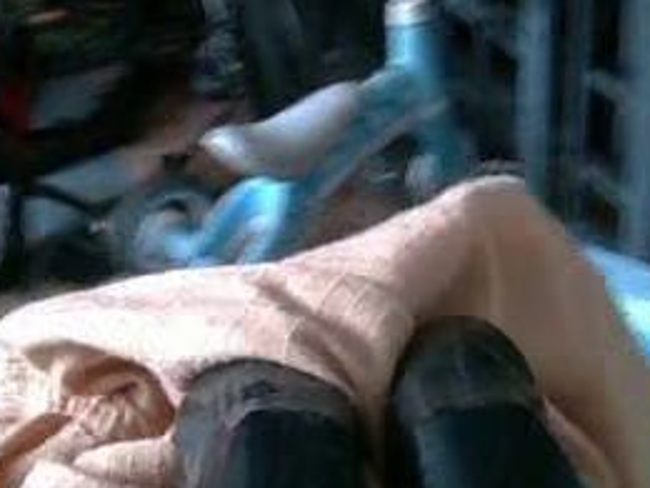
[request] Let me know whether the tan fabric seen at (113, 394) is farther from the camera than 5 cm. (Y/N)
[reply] Y.
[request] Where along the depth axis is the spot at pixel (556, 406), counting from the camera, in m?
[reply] 0.109
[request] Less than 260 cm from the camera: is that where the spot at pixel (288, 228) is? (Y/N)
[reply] Y.
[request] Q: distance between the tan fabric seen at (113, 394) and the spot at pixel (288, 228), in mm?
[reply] 1066
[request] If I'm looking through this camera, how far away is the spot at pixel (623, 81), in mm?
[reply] 1095
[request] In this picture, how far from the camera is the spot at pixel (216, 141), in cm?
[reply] 116.0
